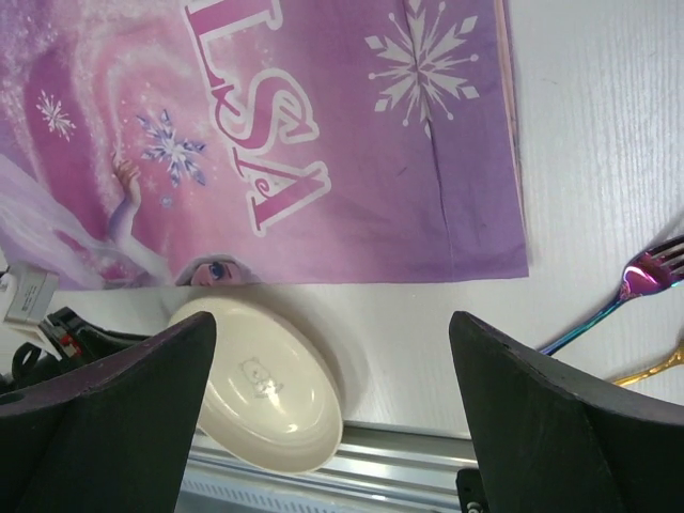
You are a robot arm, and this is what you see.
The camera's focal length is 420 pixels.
Suppose the image is a map with north at the top. Is the fork near (x=654, y=271) north of the gold spoon near (x=675, y=358)?

Yes.

Is the fork near (x=654, y=271) lost if only the left half of the frame is kept?

Yes.

